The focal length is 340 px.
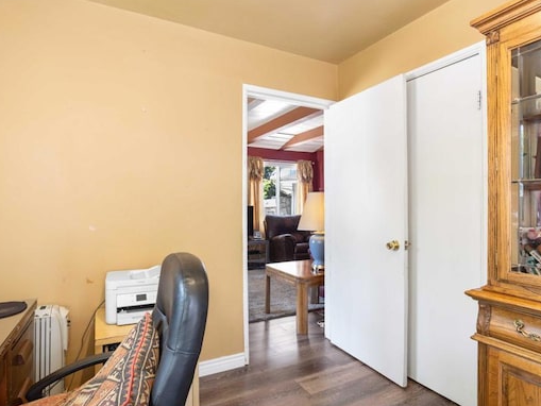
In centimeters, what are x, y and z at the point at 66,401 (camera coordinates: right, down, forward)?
(-71, 69, 119)

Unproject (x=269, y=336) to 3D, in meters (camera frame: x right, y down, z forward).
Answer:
(-0.01, 1.24, 3.16)

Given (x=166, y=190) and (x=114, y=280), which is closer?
(x=114, y=280)

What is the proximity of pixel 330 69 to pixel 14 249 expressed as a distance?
2.70 metres

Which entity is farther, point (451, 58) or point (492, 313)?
point (451, 58)

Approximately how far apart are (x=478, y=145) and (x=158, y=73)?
2.06 m

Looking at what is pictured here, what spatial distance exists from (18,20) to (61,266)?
56.6 inches

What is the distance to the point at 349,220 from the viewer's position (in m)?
2.70

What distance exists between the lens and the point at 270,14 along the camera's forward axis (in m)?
2.22

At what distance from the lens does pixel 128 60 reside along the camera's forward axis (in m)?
2.22

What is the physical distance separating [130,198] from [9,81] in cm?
92

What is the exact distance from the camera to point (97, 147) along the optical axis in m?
2.15

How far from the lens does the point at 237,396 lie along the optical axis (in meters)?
2.19

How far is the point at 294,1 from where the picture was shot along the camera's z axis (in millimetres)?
2082

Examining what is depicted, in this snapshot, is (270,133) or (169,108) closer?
(169,108)

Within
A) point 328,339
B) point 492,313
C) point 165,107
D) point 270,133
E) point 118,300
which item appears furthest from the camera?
point 270,133

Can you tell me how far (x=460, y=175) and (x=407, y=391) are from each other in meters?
1.43

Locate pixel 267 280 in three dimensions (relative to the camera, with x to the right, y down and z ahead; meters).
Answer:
(-0.03, 0.87, 3.84)

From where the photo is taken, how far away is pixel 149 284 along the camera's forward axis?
1.91 metres

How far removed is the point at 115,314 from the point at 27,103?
1.31 m

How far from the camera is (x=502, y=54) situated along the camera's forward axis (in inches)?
55.0

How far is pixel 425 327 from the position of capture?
2233mm

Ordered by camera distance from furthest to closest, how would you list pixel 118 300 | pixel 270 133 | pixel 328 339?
pixel 270 133 > pixel 328 339 > pixel 118 300
